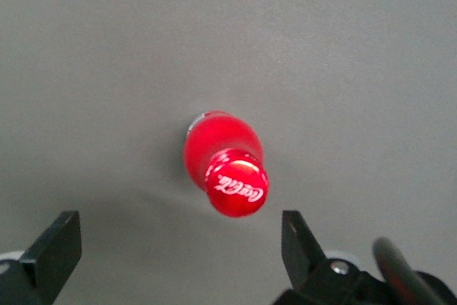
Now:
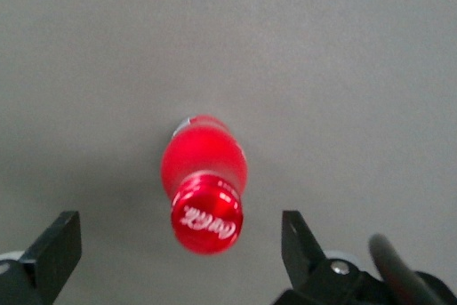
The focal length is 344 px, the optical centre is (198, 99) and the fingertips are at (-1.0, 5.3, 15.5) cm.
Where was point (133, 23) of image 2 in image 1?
[147, 27]
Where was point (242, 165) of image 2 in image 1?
[259, 148]
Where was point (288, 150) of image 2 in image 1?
[296, 142]
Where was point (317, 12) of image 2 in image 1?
[318, 11]
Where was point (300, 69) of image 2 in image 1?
[303, 66]
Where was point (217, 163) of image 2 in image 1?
[240, 142]
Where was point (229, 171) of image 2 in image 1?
[252, 148]
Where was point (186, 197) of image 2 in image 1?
[217, 169]
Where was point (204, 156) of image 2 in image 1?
[228, 137]
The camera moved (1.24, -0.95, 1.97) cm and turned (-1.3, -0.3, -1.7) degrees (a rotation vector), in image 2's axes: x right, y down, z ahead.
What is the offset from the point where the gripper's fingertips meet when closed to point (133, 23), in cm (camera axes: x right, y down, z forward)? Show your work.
In image 1: (147, 27)
Lens distortion: small
With the camera's turn undone = (147, 27) rotated by (1.3, 0.3, 1.7) degrees = (151, 17)
Parallax in x = 151 − 133 = 18 px
Pixels from centre = 151 − 198 = -47 px
Depth = (focal length × move right − pixels from centre × move ahead) / parallax = (344 × 1.24 − (-47) × 1.97) / 18 = (426.56 − (-92.59)) / 18 = 519.15 / 18 = 28.8 cm
Right of the camera = (x − centre x) × depth / focal length = (133 − 198) × 28.8 / 344 = -5.4 cm
Down from the camera = (y − centre y) × depth / focal length = (23 − 99) × 28.8 / 344 = -6.4 cm
From the fingertips = (right, down, depth) − fingertips = (-5.4, -6.4, 28.8) − (-1.0, 5.3, 15.5) = (-4.4, -11.7, 13.3) cm
Between the fingers? no
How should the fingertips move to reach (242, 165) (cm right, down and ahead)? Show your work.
In image 1: (259, 148)
Lens distortion: small
With the camera's turn undone = (259, 148) rotated by (1.3, 0.3, 1.7) degrees = (259, 142)
Parallax in y = 142 − 165 = -23 px
Pixels from centre = 142 − 99 = 43 px
Depth = (focal length × move down − pixels from centre × move ahead) / parallax = (344 × (-0.95) − 43 × 1.97) / (-23) = (-326.8 − 84.71) / (-23) = -411.51 / (-23) = 17.9 cm
Right of the camera = (x − centre x) × depth / focal length = (242 − 198) × 17.9 / 344 = 2.3 cm
Down from the camera = (y − centre y) × depth / focal length = (165 − 99) × 17.9 / 344 = 3.4 cm
From the fingertips = (right, down, depth) − fingertips = (2.3, 3.4, 17.9) − (-1.0, 5.3, 15.5) = (3.3, -1.9, 2.4) cm
Between the fingers? no
